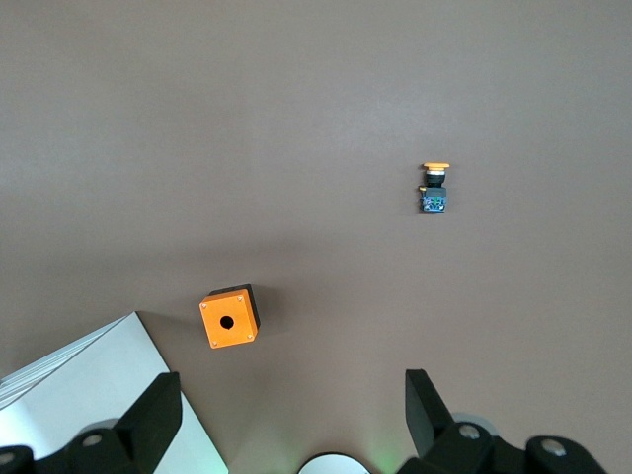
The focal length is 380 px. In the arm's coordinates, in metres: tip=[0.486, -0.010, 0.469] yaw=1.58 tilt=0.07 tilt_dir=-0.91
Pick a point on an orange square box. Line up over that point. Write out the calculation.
Orange square box: pixel (229, 310)
Spot straight below the gripper: (323, 230)
Offset right in the image ≈ -0.146 m
Offset up in the image ≈ -0.116 m
Image right, in the arm's axes = (cos(yaw), sin(yaw)) = (cos(1.58), sin(1.58)) = (-0.009, 1.000)
Image up, in the arm's axes = (-sin(yaw), cos(yaw)) = (-1.000, -0.009)
Move = offset right · image right + offset up · image up = -0.146 · (-0.009, 1.000) + (-0.116) · (-1.000, -0.009) = (0.117, -0.145) m
Target = tip + move = (0.486, -0.010) + (0.117, -0.145) = (0.603, -0.155) m
Distance to move = √(0.117² + (-0.145)²) = 0.186 m
Lined up before the move (within 0.02 m)? 0.186 ≥ 0.02, so no
